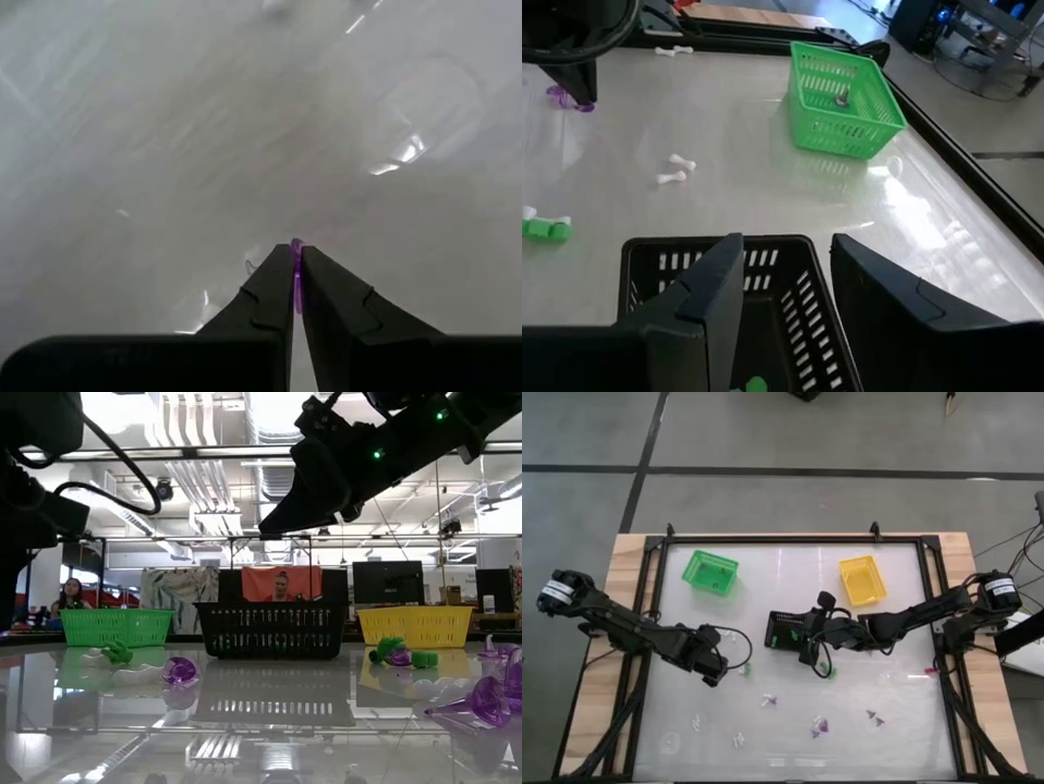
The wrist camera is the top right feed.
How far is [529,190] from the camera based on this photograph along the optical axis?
25.4cm

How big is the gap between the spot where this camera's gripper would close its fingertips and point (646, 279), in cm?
12.9

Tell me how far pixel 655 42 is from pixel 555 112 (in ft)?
0.58

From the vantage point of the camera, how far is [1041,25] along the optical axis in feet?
10.23

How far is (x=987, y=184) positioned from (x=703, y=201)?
316 millimetres

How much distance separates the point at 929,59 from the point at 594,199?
359.0 cm

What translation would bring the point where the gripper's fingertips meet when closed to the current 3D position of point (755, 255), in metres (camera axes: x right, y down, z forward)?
(-0.021, 0.019, 0.112)

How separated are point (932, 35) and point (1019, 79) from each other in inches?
34.13

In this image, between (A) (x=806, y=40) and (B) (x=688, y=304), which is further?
(A) (x=806, y=40)

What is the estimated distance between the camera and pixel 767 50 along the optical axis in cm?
51.7

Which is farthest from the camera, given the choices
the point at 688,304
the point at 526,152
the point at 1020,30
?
the point at 1020,30

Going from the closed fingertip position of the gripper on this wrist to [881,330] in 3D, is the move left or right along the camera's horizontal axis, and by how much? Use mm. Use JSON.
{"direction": "right", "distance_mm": 17}

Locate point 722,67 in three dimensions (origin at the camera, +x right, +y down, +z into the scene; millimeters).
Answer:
(-80, -170, 462)

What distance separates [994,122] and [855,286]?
3.06 meters

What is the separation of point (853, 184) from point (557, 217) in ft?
0.87

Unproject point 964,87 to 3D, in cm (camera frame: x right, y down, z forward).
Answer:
(150.5, -89.8, 300.3)

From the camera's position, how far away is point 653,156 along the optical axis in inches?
12.37

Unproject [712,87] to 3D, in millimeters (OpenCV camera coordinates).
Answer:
(-85, -131, 421)

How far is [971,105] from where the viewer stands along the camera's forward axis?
2.78m

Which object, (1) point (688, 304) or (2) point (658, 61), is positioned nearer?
(1) point (688, 304)

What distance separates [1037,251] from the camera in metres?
0.36

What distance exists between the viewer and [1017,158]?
235.9cm

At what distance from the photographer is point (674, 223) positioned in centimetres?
27.0

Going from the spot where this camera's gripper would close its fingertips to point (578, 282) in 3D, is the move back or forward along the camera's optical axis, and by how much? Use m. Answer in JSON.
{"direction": "forward", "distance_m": 0.109}

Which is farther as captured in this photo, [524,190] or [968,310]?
[524,190]

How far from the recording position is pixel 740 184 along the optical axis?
32.1cm

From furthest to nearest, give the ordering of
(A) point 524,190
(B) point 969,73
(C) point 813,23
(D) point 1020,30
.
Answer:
(B) point 969,73 > (D) point 1020,30 > (C) point 813,23 > (A) point 524,190
